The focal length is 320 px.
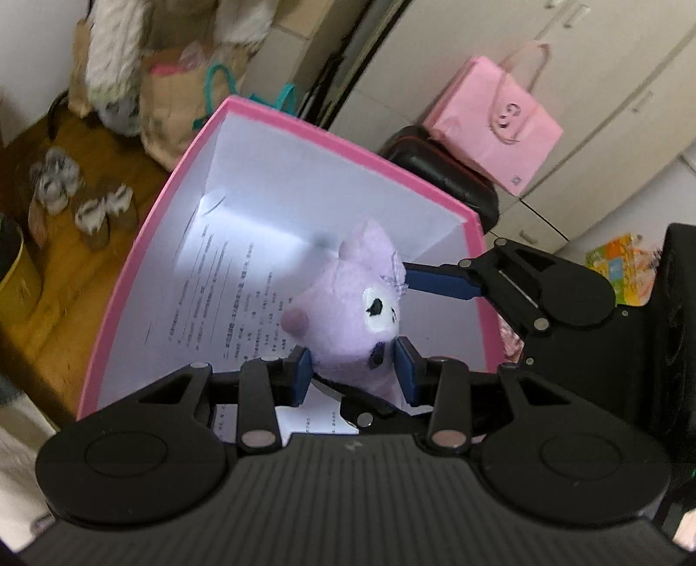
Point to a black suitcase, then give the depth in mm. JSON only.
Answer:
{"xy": [440, 170], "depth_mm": 778}

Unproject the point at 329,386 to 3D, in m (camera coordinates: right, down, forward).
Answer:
(-0.010, 0.052, 0.136)

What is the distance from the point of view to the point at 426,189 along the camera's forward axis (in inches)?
9.00

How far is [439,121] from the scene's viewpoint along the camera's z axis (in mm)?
719

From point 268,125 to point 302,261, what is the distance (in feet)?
0.389

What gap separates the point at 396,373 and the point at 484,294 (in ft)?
0.240

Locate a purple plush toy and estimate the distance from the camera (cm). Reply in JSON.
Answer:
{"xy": [348, 314], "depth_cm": 13.6}

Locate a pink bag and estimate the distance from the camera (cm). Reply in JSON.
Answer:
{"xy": [496, 126], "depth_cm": 71.7}

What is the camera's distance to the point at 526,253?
0.561 feet

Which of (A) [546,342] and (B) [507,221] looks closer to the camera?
(A) [546,342]

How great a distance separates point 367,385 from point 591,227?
4.302ft

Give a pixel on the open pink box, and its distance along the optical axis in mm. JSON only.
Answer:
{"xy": [131, 270], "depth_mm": 105}

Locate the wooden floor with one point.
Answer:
[26,209]

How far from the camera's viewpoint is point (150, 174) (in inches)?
36.63

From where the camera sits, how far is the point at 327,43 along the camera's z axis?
891 mm

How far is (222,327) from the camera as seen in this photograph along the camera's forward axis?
212mm

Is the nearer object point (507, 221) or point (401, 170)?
point (401, 170)

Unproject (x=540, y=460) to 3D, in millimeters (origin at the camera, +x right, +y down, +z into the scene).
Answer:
(37, 38, 48)

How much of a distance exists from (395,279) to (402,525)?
0.140 meters

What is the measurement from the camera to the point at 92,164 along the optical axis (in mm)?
826

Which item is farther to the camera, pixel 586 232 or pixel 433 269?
pixel 586 232

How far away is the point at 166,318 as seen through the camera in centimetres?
19.3
